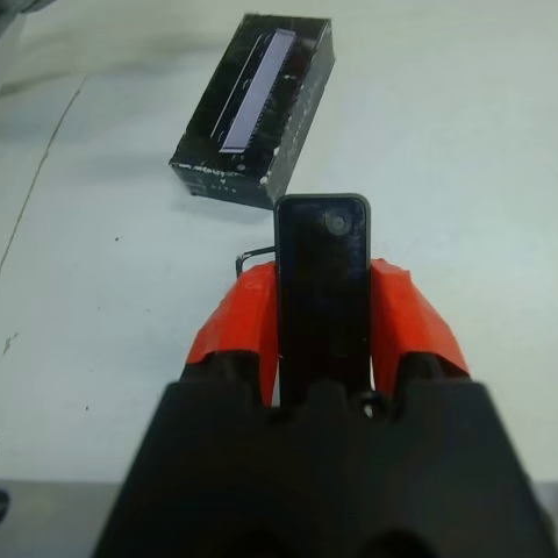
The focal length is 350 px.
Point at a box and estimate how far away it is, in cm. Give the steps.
Position in the image: (238, 148)
Edge pixels: (206, 86), (310, 126)
Size in pixels = sqrt((310 - 206)^2 + (126 - 86)^2) = 111 px
Physical size: about 5.7 cm
Depth = focal length * physical size / size in pixels = 350 * 5.7 / 111 = 18.0 cm
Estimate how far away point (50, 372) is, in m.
0.169
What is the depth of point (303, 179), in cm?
18.5
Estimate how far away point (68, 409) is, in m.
0.162
